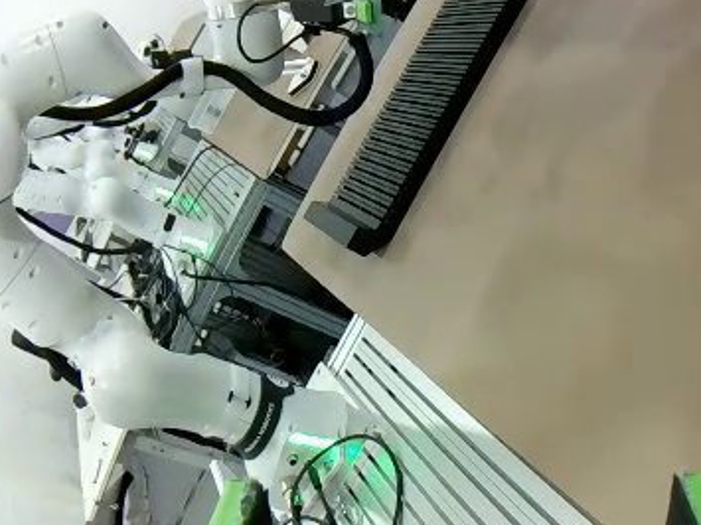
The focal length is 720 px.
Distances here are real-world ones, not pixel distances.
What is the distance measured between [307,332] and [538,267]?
2088 millimetres

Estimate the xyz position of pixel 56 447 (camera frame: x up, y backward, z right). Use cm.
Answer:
(-117.4, -428.7, -195.4)

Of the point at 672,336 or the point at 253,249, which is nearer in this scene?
the point at 672,336

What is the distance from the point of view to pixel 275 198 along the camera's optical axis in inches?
79.61

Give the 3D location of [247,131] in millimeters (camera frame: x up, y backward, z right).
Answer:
(433, -2318, -345)

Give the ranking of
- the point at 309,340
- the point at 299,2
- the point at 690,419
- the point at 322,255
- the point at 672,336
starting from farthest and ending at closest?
1. the point at 309,340
2. the point at 322,255
3. the point at 299,2
4. the point at 672,336
5. the point at 690,419

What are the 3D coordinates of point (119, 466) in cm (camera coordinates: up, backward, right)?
(-63.1, -210.5, -74.2)

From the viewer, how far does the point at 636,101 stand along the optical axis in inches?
23.54

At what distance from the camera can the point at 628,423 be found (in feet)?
1.54

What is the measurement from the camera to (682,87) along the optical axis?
21.86 inches

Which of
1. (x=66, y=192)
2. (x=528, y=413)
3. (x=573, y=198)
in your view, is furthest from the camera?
(x=66, y=192)

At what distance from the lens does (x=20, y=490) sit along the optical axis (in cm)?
371.8

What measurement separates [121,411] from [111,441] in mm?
1354

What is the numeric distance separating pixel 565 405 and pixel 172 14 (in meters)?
4.59

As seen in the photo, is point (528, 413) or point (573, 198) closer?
point (528, 413)

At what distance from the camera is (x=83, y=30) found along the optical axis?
2.796 ft

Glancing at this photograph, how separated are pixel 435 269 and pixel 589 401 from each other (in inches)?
11.26

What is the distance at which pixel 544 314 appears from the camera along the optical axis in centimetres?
59.3

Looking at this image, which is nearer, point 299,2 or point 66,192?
point 299,2

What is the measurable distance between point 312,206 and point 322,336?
1724 mm

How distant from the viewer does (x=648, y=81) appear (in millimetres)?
594

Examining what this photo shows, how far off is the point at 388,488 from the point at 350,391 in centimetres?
21.2

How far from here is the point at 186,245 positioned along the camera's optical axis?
79.36 inches
